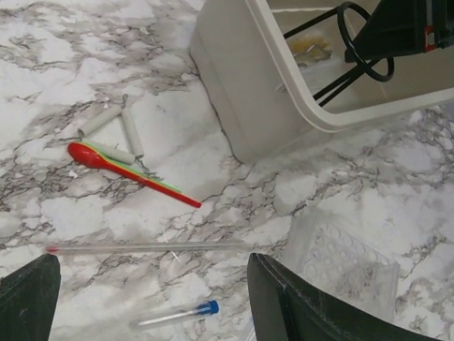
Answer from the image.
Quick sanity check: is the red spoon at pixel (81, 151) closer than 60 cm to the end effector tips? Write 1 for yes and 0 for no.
1
